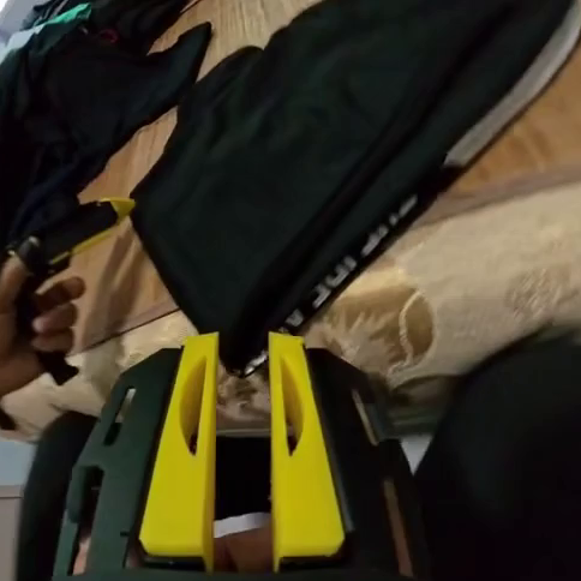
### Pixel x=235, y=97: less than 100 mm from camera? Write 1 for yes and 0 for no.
0

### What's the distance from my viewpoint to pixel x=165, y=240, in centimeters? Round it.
Around 22 cm

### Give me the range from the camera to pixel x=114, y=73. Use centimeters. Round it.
Around 41 cm

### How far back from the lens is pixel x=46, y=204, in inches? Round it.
Around 17 in

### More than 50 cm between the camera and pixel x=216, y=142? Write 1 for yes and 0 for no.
0

